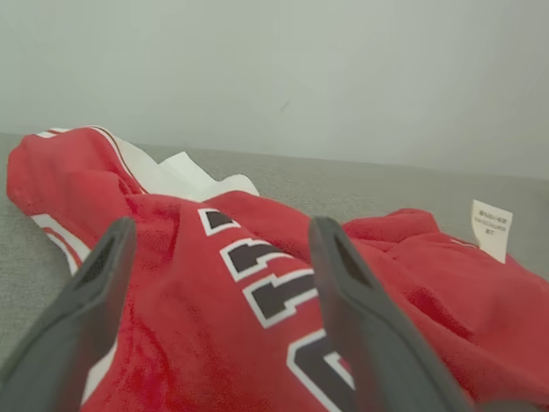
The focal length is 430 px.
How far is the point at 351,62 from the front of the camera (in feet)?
1.885

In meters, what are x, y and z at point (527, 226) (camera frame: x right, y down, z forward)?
(0.235, 0.020, 0.422)

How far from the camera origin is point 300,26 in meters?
0.527

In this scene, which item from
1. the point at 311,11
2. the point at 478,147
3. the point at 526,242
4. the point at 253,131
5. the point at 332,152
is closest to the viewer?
the point at 526,242

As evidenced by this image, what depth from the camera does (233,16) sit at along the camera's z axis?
1.618 feet

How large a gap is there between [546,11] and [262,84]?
41.3 centimetres

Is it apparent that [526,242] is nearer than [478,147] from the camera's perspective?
Yes

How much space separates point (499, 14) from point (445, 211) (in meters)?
0.363

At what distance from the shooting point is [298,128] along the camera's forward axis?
0.602 metres

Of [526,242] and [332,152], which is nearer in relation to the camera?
[526,242]

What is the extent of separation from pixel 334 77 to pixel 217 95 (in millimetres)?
159

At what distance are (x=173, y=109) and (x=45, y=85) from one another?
15.3cm

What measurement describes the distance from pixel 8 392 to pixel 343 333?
60mm

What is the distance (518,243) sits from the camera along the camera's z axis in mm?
386

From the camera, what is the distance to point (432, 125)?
673 mm

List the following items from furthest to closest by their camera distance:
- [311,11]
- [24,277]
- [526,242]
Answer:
[311,11] > [526,242] > [24,277]

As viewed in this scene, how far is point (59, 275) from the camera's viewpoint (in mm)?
208

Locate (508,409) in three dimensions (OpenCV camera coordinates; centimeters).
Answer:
(12.0, 10.5, 22.6)

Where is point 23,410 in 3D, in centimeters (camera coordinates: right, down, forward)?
(-3.6, 3.0, 5.5)

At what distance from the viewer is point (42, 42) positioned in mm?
436

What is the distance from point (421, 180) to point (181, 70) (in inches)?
11.86

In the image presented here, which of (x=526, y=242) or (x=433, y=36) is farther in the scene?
(x=433, y=36)

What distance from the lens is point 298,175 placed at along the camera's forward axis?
39.8cm
